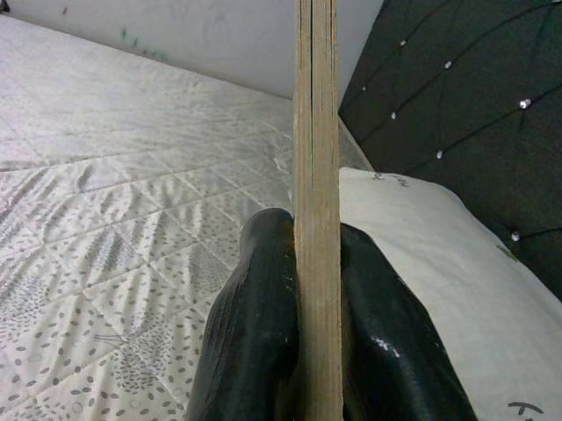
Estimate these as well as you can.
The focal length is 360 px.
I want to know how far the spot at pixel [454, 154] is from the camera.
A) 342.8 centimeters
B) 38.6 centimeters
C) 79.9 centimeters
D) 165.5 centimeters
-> C)
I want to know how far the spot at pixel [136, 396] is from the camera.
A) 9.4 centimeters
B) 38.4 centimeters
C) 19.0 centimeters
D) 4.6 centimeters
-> B)
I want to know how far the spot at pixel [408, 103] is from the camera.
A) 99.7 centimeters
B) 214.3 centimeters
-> A)
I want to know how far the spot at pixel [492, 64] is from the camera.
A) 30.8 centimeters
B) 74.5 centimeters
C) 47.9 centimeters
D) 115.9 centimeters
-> B)
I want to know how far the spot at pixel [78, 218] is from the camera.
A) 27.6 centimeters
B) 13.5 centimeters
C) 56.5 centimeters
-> C)
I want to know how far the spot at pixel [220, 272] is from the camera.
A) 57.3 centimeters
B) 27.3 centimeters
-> A)
